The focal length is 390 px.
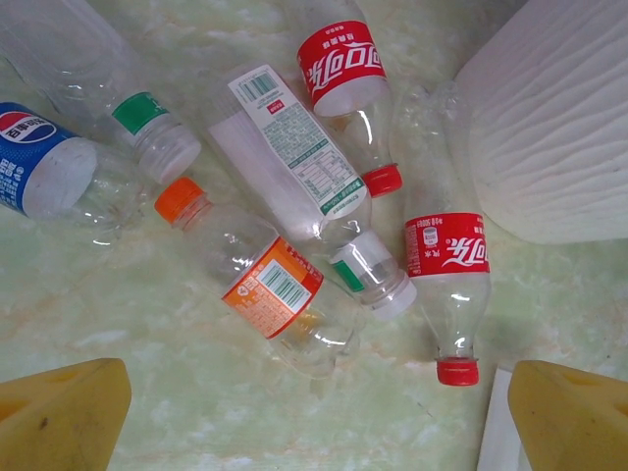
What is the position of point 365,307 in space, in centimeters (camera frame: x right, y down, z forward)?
(3.8, 5.4, 28.6)

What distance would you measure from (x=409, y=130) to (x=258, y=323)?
21.7 centimetres

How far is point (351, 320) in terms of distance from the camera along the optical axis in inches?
10.04

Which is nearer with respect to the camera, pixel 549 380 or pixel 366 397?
pixel 549 380

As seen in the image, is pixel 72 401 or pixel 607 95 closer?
pixel 72 401

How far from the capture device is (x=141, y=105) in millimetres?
239

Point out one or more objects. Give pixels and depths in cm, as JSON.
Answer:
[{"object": "bench", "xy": [197, 392], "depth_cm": 26.2}]

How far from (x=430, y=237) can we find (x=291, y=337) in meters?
0.128

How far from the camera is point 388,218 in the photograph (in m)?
0.336

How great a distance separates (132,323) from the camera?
0.256 metres

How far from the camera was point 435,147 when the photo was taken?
0.328 metres

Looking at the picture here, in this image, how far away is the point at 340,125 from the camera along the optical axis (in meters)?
0.314

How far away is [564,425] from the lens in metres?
0.075

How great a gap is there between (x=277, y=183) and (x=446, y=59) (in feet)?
0.845

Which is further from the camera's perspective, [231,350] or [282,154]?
[231,350]

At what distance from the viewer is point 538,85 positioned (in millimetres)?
275

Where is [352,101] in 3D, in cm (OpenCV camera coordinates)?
(3.0, -10.2, 29.5)

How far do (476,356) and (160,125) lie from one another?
0.314 metres
